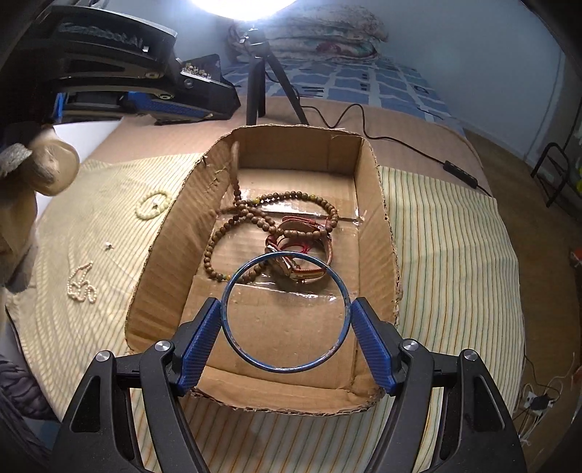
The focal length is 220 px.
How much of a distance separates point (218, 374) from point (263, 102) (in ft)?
1.426

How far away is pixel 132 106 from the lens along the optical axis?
9.7cm

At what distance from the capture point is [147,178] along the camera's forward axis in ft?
1.012

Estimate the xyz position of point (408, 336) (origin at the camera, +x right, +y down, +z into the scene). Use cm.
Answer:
(10.7, 8.2, 16.2)

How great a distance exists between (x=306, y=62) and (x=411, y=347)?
1.095m

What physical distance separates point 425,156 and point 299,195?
0.245m

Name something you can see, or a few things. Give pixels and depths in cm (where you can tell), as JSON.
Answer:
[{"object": "bangle", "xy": [251, 358]}, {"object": "box", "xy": [375, 189], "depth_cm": 18.5}]

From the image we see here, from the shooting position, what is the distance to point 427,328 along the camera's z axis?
0.533 ft

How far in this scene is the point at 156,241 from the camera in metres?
0.157

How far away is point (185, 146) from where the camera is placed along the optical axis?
1.169 feet

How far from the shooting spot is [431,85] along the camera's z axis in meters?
0.669

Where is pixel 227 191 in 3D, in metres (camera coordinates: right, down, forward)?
(-0.070, -0.060, 0.257)

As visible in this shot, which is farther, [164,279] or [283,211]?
[283,211]

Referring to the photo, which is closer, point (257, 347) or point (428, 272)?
point (257, 347)

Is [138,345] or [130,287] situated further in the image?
[130,287]

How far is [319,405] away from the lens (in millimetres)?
104

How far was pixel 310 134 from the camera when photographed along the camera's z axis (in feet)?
0.777

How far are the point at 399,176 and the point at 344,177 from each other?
85 millimetres
